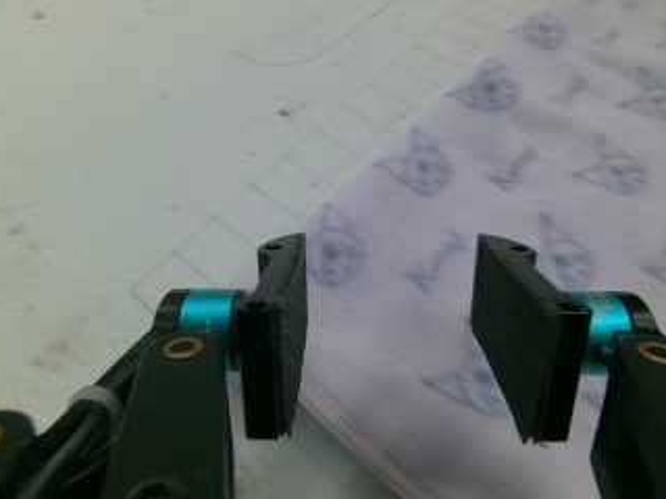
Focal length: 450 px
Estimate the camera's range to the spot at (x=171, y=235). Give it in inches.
6.6 in.

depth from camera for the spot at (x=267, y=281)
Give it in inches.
3.3 in.

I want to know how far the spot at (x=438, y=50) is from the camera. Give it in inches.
8.9 in.

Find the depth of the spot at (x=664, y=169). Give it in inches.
7.2 in.

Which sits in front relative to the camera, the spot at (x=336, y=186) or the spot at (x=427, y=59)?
The spot at (x=336, y=186).

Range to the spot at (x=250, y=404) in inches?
3.0 in.

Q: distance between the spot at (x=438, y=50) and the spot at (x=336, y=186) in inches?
4.0 in.

